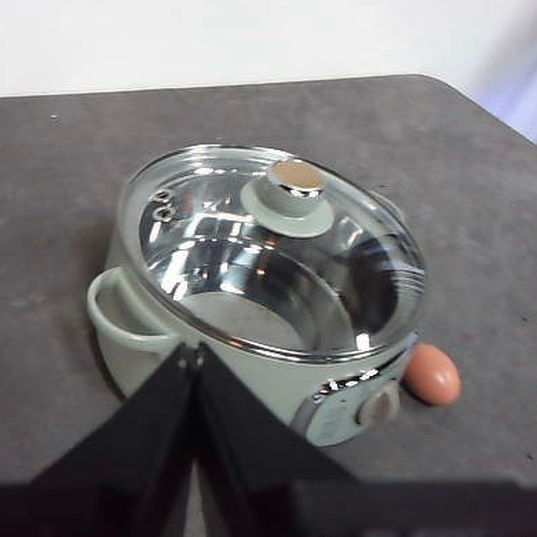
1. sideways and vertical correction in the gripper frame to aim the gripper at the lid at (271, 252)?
Right: 73 mm, then down: 141 mm
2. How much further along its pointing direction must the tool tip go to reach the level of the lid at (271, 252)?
414 mm
